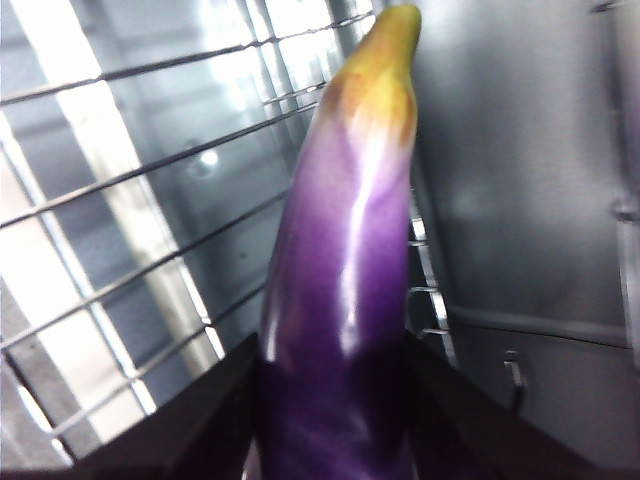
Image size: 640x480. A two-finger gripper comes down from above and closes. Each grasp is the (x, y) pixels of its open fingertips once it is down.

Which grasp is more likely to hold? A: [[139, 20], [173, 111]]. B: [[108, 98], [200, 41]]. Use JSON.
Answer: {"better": "A", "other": "slips"}

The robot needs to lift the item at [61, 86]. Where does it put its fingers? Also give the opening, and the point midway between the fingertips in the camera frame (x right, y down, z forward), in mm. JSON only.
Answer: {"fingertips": [[147, 34], [171, 98]], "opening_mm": 26, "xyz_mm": [-71, -72, 190]}

